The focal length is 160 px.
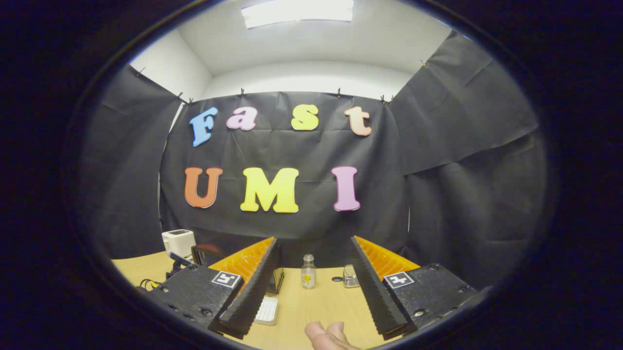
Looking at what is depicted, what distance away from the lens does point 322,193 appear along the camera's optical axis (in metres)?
0.916

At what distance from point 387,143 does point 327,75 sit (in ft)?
3.723

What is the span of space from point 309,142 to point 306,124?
16.5 cm

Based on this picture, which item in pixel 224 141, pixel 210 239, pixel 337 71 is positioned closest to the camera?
pixel 210 239

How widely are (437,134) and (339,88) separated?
0.930 meters

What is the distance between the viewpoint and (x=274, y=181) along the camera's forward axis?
931mm

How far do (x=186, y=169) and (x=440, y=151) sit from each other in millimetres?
1530

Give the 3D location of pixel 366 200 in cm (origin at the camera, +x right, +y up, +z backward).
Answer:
(32.9, -15.6, -91.2)

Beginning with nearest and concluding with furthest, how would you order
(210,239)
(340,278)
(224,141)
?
(340,278)
(210,239)
(224,141)

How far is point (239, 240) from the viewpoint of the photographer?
80.8 cm

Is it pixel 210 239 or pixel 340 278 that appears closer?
pixel 340 278

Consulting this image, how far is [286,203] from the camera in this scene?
0.898 meters

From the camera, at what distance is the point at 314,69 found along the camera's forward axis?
1.401m

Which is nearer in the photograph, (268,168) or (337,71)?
(268,168)

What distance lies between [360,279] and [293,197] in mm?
826

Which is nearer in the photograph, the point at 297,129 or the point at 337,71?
the point at 297,129

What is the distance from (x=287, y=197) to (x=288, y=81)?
1.311 m

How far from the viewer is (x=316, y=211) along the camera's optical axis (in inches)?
34.96

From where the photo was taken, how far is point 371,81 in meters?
1.376

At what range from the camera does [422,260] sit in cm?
59.9

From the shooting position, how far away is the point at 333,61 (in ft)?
4.968

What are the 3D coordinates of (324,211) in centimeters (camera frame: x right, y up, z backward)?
(7.1, -21.9, -89.0)

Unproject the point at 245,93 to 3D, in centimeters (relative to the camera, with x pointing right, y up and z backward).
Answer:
(-56.6, 80.3, -103.6)
